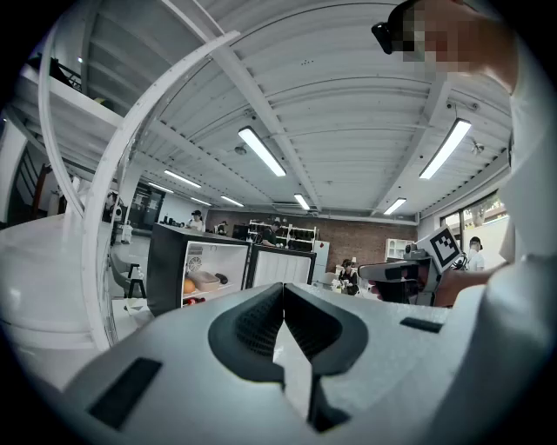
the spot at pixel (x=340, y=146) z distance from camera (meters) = 1.85
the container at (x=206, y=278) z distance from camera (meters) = 0.57
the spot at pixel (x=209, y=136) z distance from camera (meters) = 2.07
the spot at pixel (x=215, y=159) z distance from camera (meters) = 2.87
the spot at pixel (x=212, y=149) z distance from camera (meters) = 2.45
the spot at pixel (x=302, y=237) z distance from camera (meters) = 4.79
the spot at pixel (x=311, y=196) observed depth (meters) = 3.77
